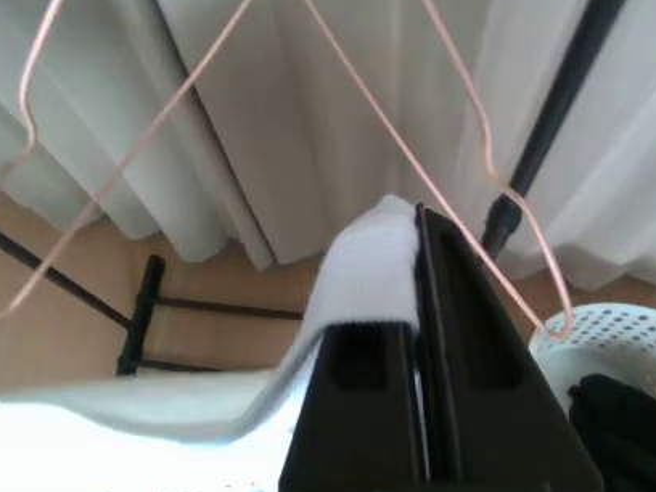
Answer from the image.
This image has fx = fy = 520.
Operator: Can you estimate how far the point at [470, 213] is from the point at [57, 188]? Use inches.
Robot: About 38.2 in, straight-line.
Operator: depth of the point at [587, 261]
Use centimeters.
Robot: Its depth is about 118.8 cm.
